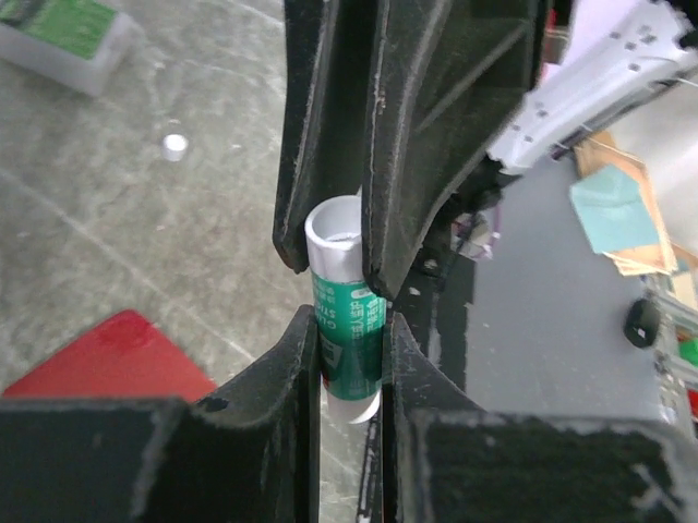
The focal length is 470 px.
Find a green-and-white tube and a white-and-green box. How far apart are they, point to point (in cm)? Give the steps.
Green-and-white tube: pixel (349, 305), depth ≈ 11.2 cm
White-and-green box: pixel (53, 38), depth ≈ 42.6 cm
Difference across the image ≈ 36.2 cm
Depth difference = 42.6 - 11.2 = 31.4 cm
Straight-line distance = √(difference across the image² + depth difference²) = √(36.2² + 31.4²) = 47.9 cm
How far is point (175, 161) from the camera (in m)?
0.489
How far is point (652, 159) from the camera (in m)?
1.141
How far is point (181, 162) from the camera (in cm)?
49.1
